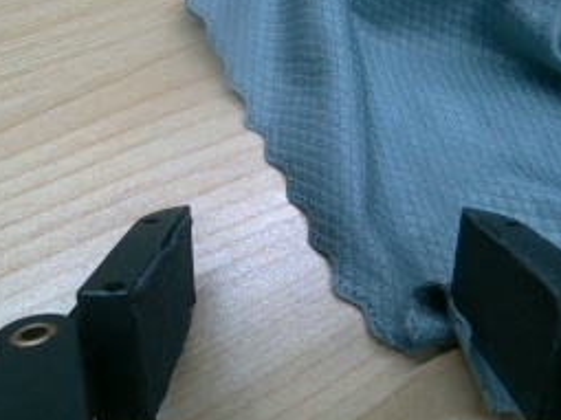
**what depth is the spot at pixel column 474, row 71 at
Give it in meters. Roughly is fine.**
around 0.13 m

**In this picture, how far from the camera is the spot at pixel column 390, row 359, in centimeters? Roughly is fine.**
around 10 cm

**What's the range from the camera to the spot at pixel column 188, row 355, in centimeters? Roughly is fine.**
around 10 cm

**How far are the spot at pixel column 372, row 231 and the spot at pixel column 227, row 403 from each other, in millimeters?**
around 46 mm

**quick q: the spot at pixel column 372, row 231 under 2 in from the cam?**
no

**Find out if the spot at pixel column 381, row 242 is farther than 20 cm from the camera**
no

